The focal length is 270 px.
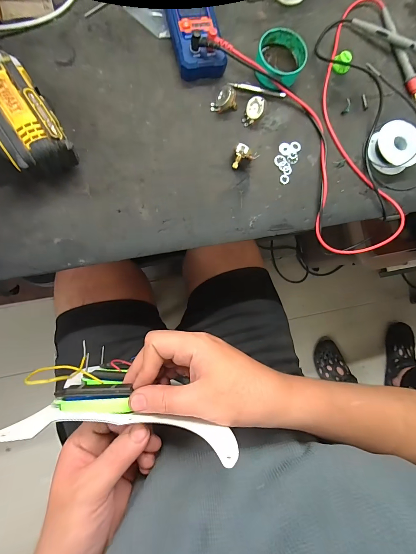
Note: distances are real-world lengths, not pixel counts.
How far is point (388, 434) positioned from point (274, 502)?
13.6cm

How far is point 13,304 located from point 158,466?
1035mm

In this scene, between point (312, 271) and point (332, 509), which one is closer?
point (332, 509)

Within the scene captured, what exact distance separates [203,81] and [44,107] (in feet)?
0.626

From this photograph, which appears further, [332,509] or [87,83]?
[87,83]

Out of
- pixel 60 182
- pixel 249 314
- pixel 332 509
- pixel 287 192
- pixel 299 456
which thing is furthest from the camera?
pixel 249 314

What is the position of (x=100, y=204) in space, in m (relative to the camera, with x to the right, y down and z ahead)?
(-0.123, -0.083, 0.304)

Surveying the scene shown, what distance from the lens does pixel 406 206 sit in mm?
363

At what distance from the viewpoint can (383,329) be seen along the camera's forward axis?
3.834ft

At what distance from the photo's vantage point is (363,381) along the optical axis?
3.640 ft

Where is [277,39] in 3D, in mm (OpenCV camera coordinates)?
(88, -301, 337)

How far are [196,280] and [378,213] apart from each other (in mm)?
308

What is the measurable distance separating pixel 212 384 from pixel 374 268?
1198mm

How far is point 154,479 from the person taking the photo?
0.251 meters

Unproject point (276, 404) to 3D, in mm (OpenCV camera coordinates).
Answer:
(62, 115, 239)

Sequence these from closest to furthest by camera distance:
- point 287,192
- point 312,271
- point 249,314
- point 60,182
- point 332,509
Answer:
point 332,509
point 60,182
point 287,192
point 249,314
point 312,271

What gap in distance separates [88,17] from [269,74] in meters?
0.232

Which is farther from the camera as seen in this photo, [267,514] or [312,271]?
[312,271]

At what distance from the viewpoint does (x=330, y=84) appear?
0.363 meters

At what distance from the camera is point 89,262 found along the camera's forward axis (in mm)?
300

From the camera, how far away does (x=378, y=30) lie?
36.2 centimetres

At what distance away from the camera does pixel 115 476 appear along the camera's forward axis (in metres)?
0.227

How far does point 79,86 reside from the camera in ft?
1.031
